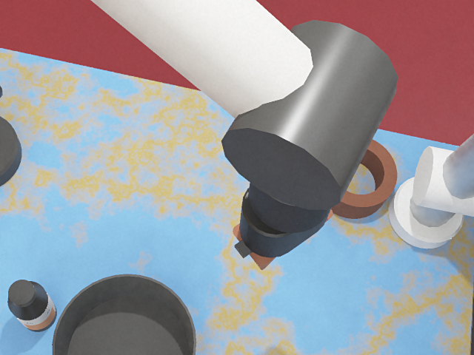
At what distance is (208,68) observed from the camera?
0.424 meters

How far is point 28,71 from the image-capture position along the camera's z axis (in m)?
1.061

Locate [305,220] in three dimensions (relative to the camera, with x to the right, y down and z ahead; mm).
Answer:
(55, 35, 553)

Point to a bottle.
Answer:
(31, 305)

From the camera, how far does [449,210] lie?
897mm

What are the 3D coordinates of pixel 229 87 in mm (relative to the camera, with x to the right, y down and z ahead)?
(-4, -56, 431)

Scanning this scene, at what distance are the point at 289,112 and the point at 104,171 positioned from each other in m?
0.625

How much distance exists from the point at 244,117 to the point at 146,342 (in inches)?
21.65

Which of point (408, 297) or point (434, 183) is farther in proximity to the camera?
point (408, 297)

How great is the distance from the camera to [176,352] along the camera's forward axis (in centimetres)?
90.7

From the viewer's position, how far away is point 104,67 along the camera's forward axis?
2.139 m

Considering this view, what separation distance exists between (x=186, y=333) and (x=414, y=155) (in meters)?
0.445

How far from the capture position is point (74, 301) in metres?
0.836

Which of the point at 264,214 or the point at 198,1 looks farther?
the point at 264,214

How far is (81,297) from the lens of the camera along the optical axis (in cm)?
84.9

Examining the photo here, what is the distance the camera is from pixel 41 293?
2.729 ft

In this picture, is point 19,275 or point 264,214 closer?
point 264,214

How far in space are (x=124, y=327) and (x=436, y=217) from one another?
0.449 metres
